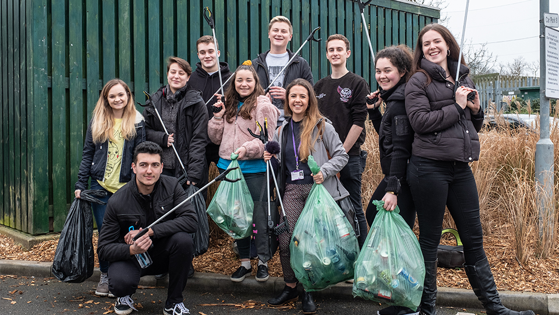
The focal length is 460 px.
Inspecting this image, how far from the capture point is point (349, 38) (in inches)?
339

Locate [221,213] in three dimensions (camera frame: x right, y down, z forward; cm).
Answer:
(-49, 48, 390)

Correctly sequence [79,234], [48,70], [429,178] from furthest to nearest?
[48,70] > [79,234] > [429,178]

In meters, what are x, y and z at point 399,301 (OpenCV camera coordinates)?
(0.80, 0.96, 3.06)

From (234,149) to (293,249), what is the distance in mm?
1141

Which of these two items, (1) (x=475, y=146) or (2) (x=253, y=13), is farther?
(2) (x=253, y=13)

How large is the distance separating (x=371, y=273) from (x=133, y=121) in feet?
8.38

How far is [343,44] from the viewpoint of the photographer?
4.29 m

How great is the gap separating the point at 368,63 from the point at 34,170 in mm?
6146

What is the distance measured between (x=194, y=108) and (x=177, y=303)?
1748 millimetres

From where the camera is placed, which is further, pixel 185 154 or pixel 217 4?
pixel 217 4

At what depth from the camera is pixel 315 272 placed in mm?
3359

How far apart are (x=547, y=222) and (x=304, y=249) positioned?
8.31ft

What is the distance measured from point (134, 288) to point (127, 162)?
1.19 metres

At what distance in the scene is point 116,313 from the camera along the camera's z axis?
3607 millimetres

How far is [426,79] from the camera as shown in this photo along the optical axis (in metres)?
3.13

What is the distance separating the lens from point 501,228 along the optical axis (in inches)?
197

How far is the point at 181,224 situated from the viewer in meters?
3.63

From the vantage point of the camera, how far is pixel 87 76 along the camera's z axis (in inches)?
229

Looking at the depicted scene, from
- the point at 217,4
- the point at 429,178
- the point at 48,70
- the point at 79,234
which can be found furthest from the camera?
the point at 217,4

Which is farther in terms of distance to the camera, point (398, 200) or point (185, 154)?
point (185, 154)

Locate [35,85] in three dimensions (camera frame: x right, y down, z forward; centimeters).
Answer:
(-288, -85, 539)

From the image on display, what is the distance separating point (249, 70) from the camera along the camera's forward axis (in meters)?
4.19
